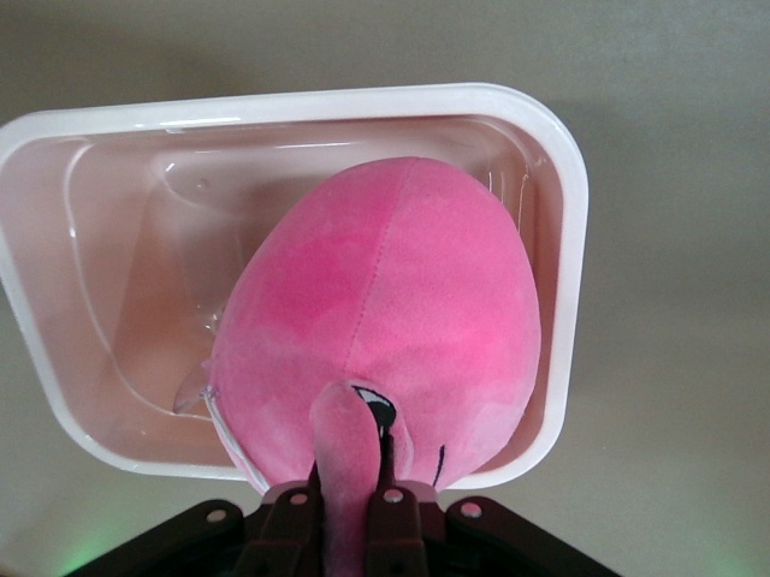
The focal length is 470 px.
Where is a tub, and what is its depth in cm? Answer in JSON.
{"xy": [569, 241], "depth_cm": 22.8}
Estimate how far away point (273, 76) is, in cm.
34.5
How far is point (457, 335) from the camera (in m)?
0.186
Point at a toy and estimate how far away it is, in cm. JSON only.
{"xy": [397, 301], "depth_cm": 18.1}
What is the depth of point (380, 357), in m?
0.168
